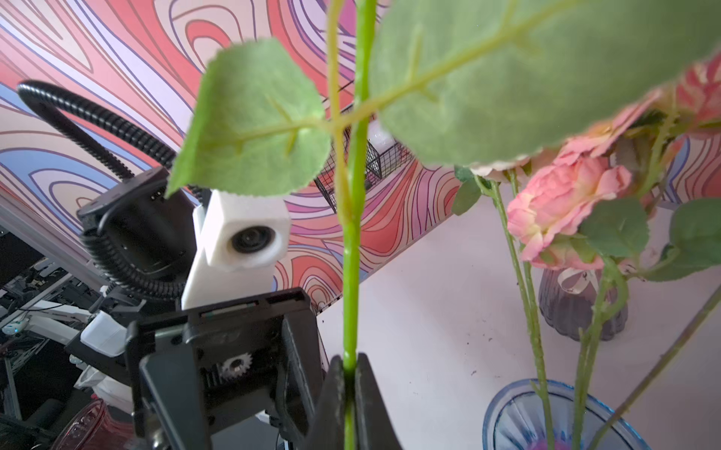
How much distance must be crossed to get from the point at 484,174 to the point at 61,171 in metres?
0.684

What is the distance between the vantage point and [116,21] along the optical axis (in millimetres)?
412

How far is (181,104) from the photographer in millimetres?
482

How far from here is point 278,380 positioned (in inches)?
6.39

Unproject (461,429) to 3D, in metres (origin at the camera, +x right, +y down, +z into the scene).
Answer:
(0.177, 0.293, 0.382)

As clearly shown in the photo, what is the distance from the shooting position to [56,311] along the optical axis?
88.2 cm

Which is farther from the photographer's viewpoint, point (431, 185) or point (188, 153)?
point (431, 185)

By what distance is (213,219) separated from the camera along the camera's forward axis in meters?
0.108

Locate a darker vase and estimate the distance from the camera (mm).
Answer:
(581, 308), 354 mm

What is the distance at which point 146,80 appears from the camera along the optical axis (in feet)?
1.482

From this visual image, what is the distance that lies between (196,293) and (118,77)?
0.510m

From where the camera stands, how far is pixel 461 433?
1.245 feet

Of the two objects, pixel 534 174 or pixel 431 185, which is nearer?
pixel 534 174

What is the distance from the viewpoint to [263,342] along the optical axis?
5.95 inches

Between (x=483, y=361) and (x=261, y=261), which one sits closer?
(x=261, y=261)

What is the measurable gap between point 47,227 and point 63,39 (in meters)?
0.316

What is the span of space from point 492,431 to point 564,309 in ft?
0.890

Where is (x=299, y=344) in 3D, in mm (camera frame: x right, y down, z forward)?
(-26, 63, 142)
